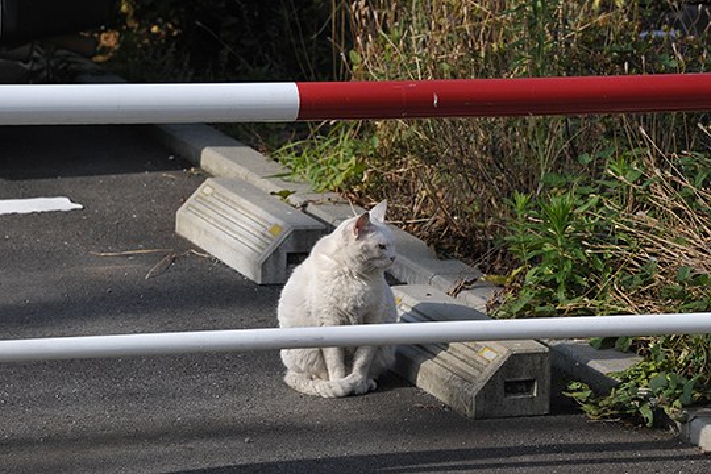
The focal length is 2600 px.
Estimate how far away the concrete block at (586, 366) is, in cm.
896.8
